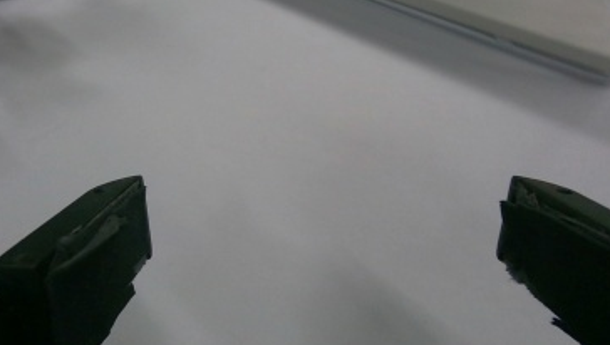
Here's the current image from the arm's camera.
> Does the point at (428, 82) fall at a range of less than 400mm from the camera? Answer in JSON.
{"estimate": true}
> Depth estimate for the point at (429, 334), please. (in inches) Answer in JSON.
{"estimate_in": 5.3}
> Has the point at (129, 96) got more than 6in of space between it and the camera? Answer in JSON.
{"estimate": true}
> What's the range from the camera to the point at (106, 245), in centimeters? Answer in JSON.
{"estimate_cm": 7.0}
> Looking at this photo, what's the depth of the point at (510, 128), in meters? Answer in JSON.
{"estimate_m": 0.189}
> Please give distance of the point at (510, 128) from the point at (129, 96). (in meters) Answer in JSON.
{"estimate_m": 0.217}
